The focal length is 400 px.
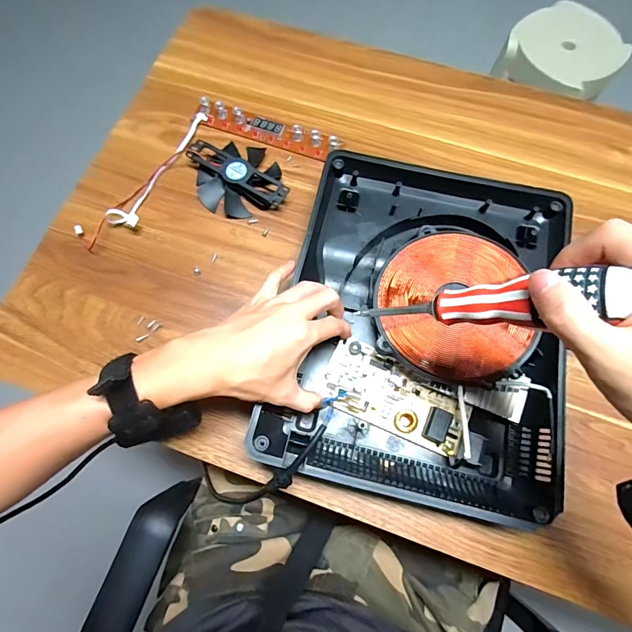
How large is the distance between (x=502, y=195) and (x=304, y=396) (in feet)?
1.059

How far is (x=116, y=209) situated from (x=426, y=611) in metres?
0.623

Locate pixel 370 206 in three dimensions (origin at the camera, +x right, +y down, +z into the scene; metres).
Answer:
(0.064, -0.129, 0.466)

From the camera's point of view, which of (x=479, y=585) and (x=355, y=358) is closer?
(x=355, y=358)

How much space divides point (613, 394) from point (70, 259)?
20.78 inches

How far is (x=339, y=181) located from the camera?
1.527 feet

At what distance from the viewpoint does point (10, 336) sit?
1.441 ft

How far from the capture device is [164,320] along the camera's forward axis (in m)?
0.452

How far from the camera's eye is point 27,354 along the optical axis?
1.441 feet

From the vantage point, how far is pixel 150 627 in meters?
0.498

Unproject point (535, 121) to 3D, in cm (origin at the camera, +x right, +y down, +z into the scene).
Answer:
(30.9, -27.3, 56.0)

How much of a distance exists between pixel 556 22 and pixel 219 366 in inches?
48.05

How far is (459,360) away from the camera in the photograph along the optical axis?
37.4 centimetres

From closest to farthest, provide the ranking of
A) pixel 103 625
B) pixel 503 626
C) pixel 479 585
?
pixel 103 625, pixel 479 585, pixel 503 626

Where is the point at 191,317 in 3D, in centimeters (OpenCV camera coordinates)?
(-14.2, 0.1, 45.2)

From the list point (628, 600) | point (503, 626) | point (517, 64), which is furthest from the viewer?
point (517, 64)

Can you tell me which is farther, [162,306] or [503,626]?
[503,626]

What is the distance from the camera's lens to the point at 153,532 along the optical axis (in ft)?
1.568

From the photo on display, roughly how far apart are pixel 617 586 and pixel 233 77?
0.745 metres

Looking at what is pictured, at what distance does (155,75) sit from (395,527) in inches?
25.31

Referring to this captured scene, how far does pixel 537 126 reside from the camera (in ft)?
1.832

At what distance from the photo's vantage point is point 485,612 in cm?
52.2

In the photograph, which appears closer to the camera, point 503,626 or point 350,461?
point 350,461
